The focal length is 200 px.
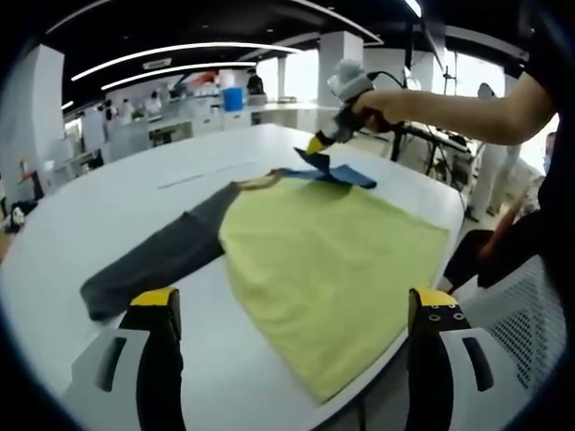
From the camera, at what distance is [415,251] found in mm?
272

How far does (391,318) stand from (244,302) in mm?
172

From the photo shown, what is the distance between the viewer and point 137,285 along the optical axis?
0.657ft

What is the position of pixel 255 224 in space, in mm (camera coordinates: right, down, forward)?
(-53, 15, 326)

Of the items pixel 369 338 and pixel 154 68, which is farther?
pixel 154 68

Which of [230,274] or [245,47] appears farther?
[245,47]

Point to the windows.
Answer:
(472, 76)

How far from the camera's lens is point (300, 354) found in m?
0.16

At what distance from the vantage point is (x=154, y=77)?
4.06 m

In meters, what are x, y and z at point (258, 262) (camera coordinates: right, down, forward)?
(-0.039, 0.063, 0.259)

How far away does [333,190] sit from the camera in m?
0.43

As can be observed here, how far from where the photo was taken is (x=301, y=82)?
4.91 meters

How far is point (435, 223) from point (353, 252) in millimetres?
222

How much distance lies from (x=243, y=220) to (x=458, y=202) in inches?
22.17

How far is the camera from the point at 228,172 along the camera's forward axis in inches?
20.40

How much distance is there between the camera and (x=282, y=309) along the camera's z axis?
8.04 inches

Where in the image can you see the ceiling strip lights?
(172, 49)

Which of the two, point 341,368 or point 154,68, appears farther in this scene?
point 154,68

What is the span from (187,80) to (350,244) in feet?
22.38
